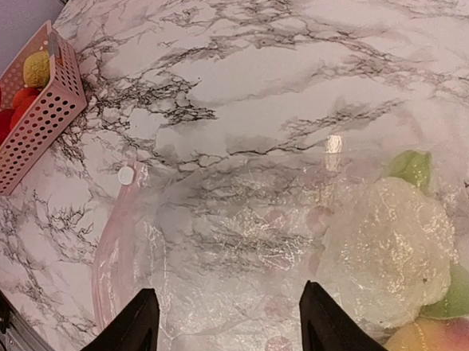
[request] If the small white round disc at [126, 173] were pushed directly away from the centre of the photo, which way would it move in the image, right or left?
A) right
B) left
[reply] B) left
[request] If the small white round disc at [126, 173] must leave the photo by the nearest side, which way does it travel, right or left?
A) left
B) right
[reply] A) left
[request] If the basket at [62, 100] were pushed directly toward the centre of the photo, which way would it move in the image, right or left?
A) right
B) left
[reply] A) right
